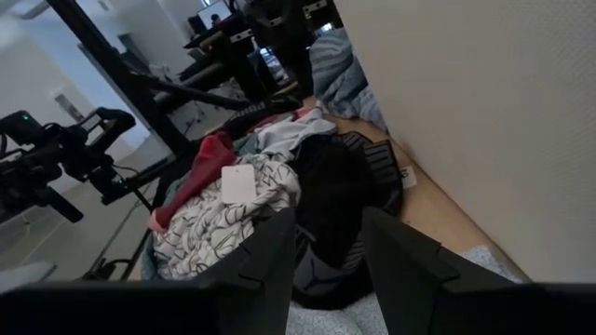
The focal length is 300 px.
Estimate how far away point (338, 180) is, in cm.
29.7
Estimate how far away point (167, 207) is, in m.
0.383
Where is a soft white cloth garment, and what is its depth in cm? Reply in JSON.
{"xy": [280, 138], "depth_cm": 43.4}
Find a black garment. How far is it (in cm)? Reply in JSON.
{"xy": [346, 168], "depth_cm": 30.6}
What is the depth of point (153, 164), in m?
0.828
